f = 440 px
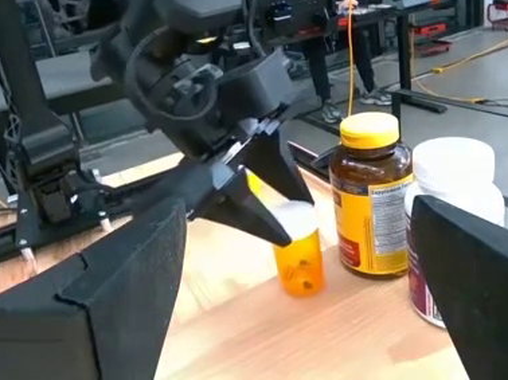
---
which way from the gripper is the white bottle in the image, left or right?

right

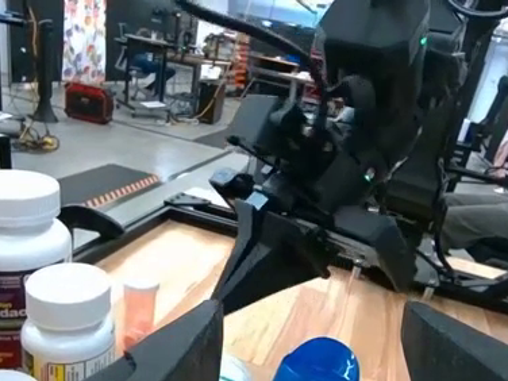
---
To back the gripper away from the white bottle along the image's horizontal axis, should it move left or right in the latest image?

right

